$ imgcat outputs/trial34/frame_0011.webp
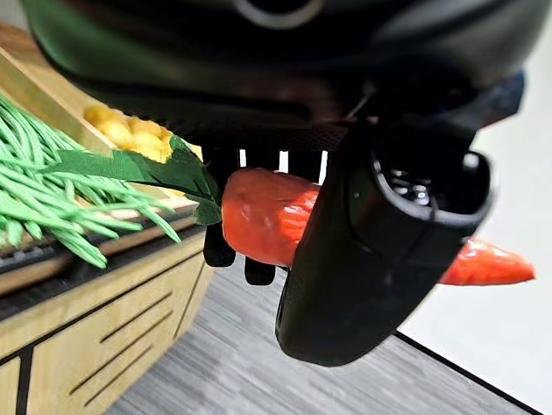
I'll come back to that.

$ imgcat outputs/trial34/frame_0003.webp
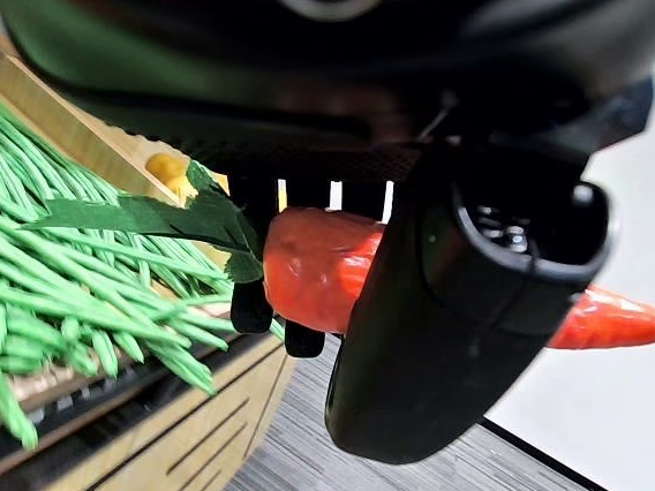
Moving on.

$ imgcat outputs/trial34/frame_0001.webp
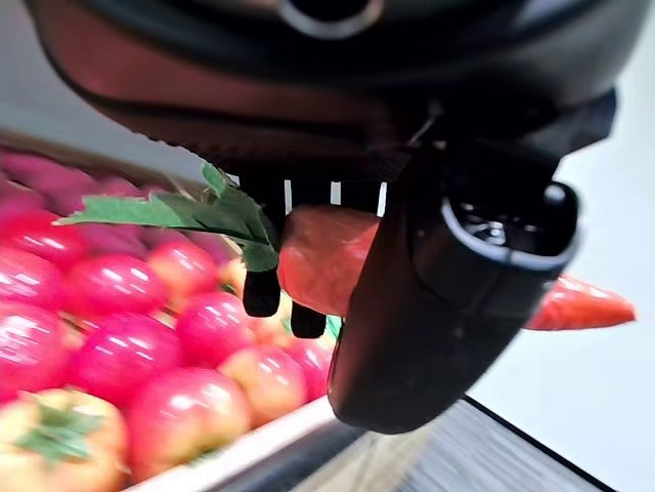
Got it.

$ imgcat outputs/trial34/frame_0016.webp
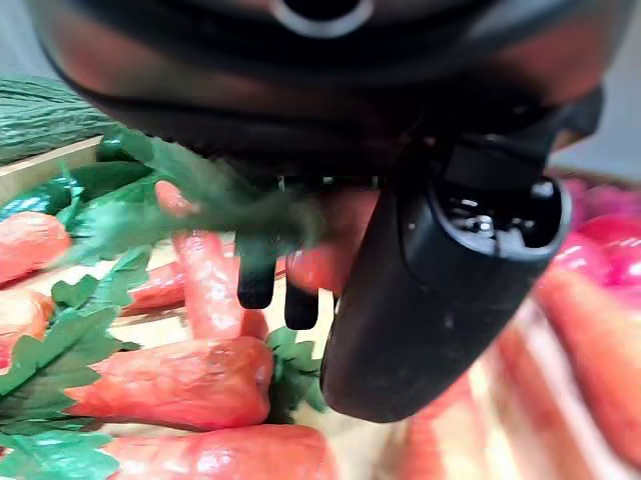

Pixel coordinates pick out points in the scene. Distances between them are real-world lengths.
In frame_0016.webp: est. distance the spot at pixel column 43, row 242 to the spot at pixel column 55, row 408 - 139 millimeters.
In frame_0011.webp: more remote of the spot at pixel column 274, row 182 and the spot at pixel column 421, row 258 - The spot at pixel column 274, row 182.
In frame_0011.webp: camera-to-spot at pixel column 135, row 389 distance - 765 millimeters.
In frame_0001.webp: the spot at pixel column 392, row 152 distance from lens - 65 millimeters.
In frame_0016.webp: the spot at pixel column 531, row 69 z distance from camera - 42 millimeters.
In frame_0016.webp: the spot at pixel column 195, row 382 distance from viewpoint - 115 millimeters.
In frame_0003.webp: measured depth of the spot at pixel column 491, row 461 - 1266 millimeters.
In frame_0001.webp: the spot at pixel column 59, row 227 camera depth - 299 millimeters.
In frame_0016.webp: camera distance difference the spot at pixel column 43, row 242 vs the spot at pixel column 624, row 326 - 77 millimeters.
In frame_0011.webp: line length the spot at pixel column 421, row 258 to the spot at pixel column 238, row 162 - 92 millimeters.
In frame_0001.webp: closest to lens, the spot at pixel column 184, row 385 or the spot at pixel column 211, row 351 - The spot at pixel column 184, row 385.
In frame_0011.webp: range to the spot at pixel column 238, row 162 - 125 millimeters.
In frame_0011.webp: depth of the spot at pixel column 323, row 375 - 1059 millimeters.
